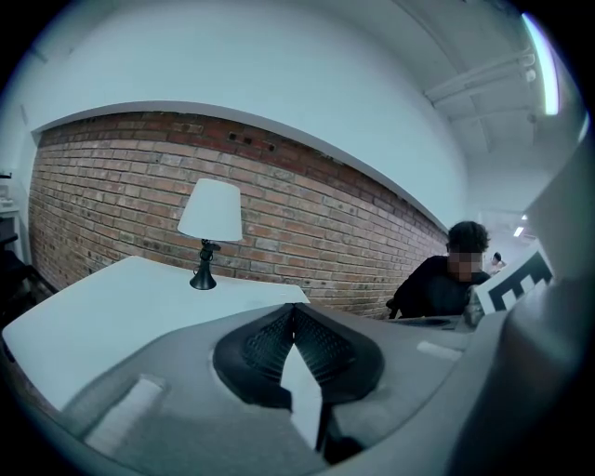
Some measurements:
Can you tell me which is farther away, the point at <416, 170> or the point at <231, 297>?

point at <416, 170>

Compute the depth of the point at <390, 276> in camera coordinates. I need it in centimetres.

102.5

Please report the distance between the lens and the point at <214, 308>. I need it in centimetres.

35.2

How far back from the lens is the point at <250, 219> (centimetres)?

63.1

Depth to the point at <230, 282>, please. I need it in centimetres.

52.8

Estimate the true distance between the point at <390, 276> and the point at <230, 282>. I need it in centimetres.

118.8

